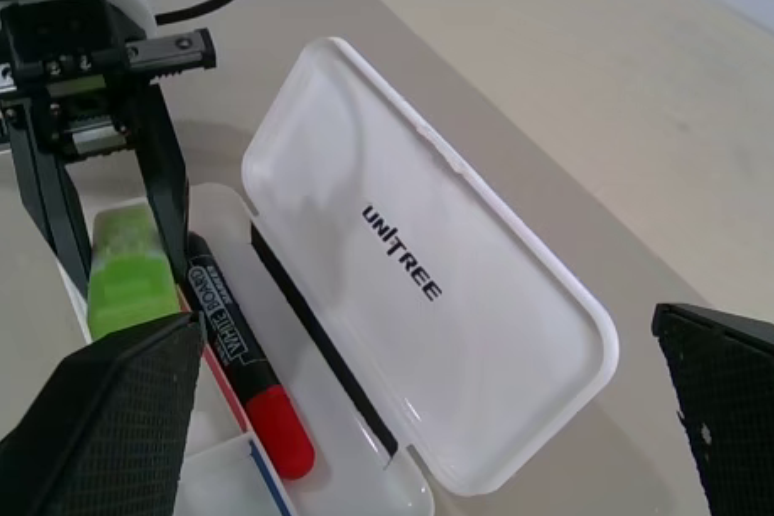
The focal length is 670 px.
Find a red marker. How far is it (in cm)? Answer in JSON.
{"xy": [262, 395], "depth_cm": 25.1}
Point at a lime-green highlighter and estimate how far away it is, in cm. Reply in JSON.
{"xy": [130, 284], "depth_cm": 23.0}
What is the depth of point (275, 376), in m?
0.26
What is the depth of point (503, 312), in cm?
22.8
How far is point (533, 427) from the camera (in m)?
0.22
